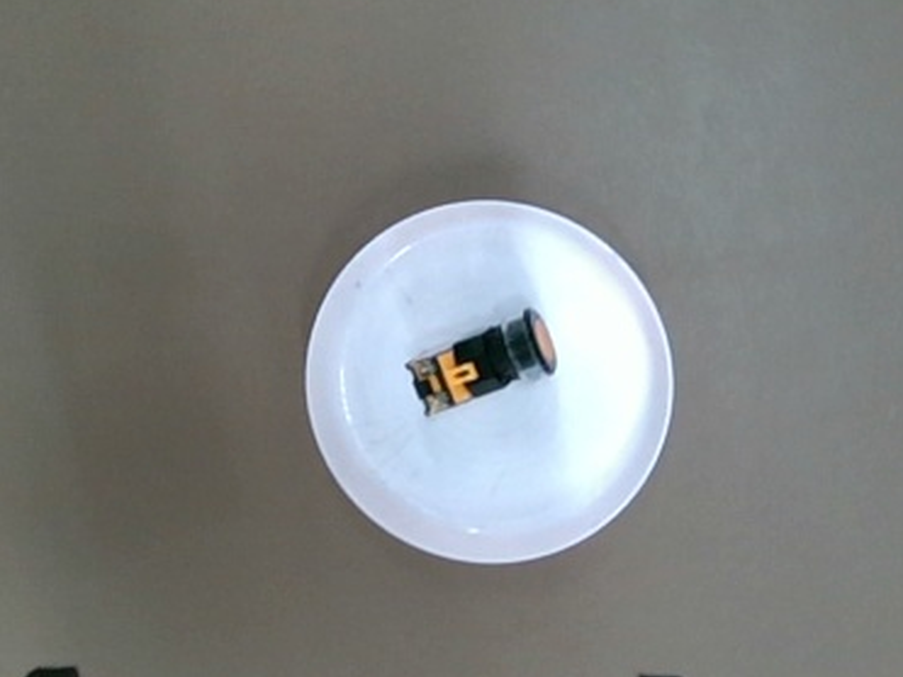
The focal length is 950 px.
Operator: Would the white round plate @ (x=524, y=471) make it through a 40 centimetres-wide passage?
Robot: Yes
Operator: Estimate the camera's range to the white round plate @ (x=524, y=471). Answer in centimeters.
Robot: 49.1 centimetres
